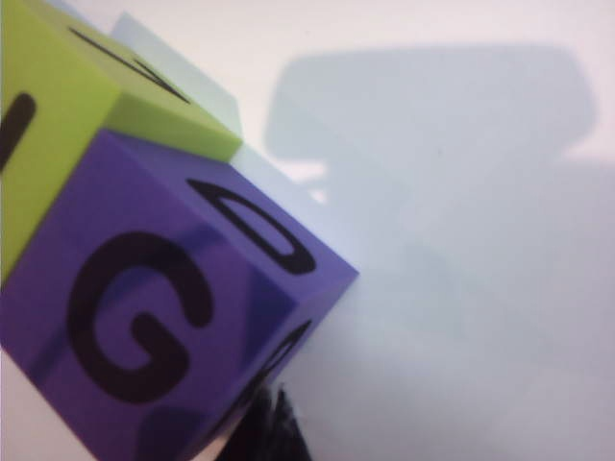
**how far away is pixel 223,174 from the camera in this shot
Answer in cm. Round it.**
11 centimetres.

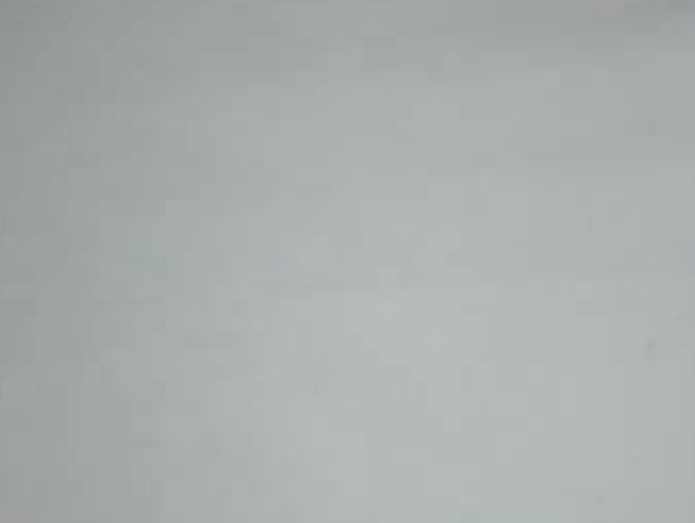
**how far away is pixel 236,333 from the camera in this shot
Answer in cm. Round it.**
31 centimetres.

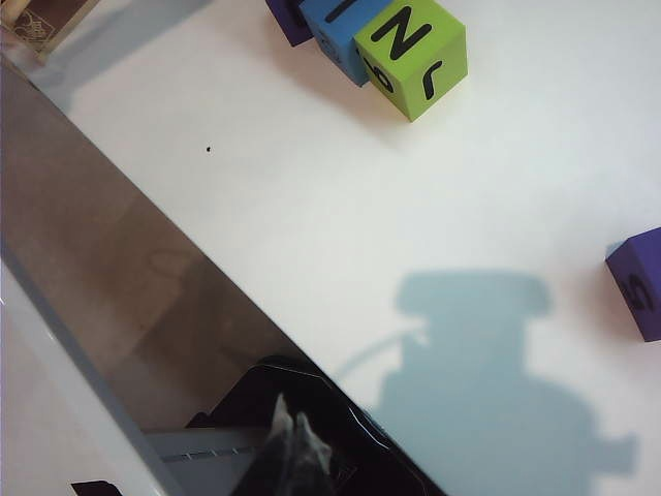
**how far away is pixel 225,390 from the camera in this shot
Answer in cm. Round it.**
112 centimetres.

